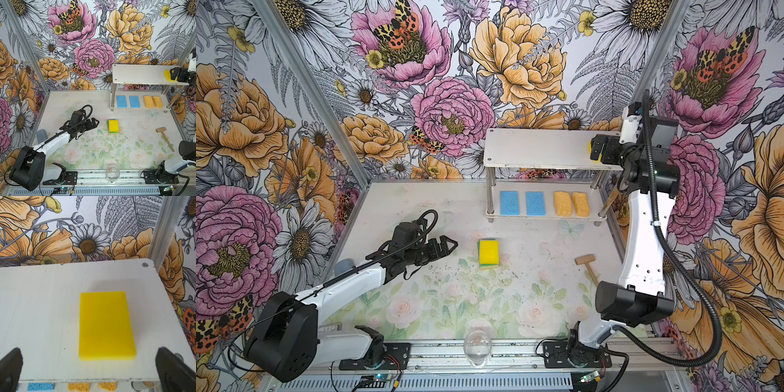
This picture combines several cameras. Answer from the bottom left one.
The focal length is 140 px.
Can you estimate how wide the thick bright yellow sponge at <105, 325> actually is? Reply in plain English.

Best guess: 2.7 inches.

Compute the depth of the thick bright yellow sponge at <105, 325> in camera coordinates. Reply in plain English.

The depth is 7.2 inches.

